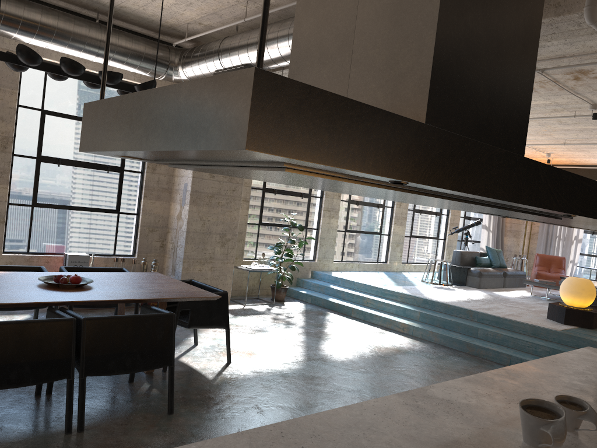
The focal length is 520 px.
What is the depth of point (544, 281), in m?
10.02
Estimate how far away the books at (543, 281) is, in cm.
1002.1
